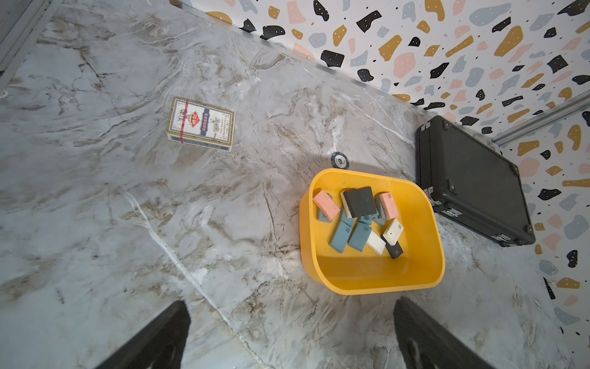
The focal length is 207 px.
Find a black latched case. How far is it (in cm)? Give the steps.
Location: (472, 182)
Endpoints: (415, 149), (532, 225)
Size in pixels = sqrt((532 - 415)^2 + (225 - 149)^2) = 140 px
True size: about 31.6 cm
Distance from the camera = focal length * true size / size in pixels = 207 * 31.6 / 140 = 46.7 cm
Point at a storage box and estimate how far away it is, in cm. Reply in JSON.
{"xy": [367, 271], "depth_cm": 35.0}
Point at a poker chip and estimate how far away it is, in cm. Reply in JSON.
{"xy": [339, 160], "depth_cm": 40.5}
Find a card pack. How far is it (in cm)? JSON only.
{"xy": [201, 124], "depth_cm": 30.5}
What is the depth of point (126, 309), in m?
0.227
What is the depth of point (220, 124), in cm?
31.7
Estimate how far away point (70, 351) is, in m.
0.203
